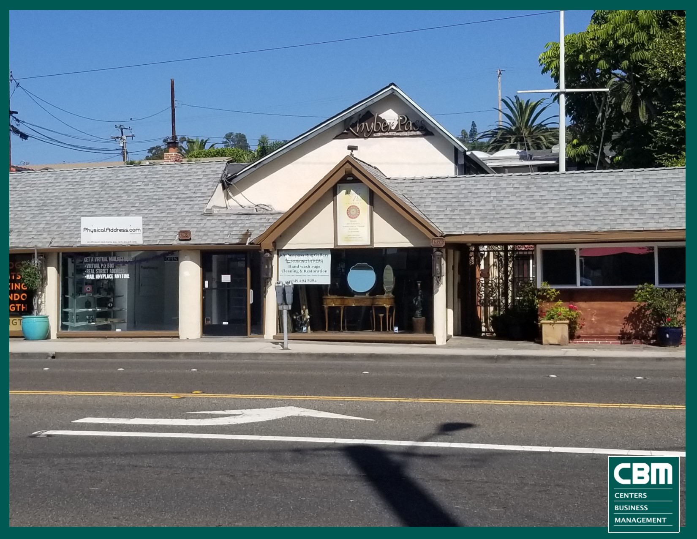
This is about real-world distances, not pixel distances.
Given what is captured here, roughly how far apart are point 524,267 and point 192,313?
1032cm

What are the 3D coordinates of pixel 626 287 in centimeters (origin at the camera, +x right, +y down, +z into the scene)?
(663, 42, 1933)

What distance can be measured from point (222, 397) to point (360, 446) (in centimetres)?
381

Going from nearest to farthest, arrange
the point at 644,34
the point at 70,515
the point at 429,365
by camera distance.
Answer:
the point at 70,515, the point at 429,365, the point at 644,34

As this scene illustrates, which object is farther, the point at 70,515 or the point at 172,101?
the point at 172,101

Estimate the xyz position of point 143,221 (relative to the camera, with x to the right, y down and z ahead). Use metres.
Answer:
(-5.70, -1.33, 22.56)

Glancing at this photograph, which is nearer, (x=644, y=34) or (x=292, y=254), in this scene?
(x=292, y=254)

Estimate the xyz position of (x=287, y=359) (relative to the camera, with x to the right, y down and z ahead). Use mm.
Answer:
(-1338, 1963, 17781)

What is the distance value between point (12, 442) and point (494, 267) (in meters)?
17.3

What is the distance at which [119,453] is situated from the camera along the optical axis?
8.26m

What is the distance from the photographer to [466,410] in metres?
10.3

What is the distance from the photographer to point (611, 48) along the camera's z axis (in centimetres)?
3412

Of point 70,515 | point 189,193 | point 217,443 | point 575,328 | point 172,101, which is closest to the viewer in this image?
point 70,515

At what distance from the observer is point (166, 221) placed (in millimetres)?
22578

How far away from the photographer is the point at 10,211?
961 inches

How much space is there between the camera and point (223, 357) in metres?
18.0

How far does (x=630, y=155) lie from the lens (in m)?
35.3

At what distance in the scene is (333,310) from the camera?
68.7 feet

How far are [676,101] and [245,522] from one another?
30346mm

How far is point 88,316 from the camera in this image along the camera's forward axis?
22.8 metres

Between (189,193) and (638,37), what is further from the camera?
(638,37)

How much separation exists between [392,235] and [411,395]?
28.7ft

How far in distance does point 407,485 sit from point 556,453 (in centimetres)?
183
